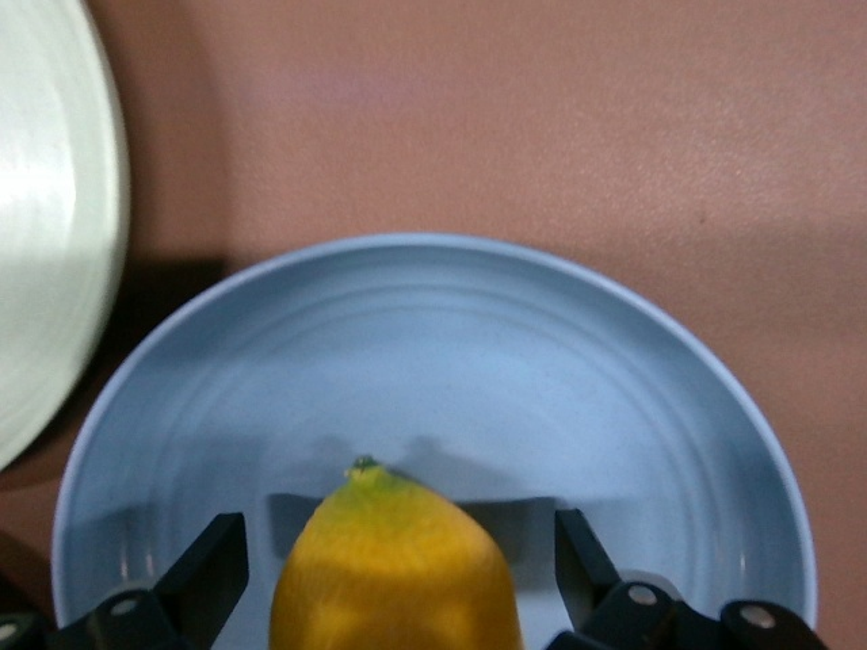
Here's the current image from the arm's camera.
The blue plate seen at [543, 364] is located 7 centimeters from the end effector's fingertips.
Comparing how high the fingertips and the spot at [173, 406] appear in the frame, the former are lower.
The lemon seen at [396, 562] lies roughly 5 centimeters from the fingertips.
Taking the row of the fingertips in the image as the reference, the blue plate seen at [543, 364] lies above it.
